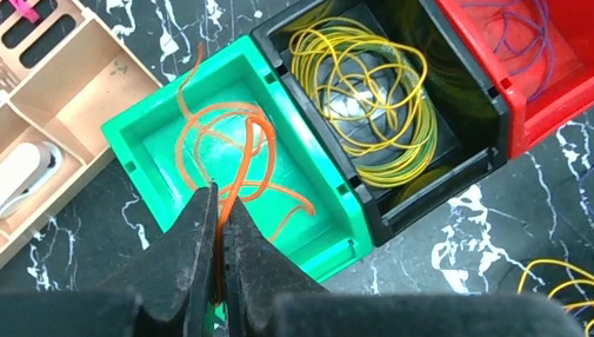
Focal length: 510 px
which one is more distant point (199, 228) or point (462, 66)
Point (462, 66).
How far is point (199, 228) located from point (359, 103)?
Approx. 33.3 cm.
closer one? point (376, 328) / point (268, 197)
Point (376, 328).
